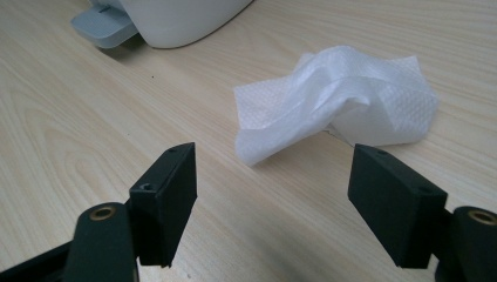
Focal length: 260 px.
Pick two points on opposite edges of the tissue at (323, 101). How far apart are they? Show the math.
True span ≈ 13.0 cm
Endpoints: (238, 114), (429, 86)
Span in the image = √((429 − 238)² + (114 − 86)²) = 193 px
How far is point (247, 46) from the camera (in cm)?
22.8
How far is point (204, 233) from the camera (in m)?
0.143
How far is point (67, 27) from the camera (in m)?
0.296
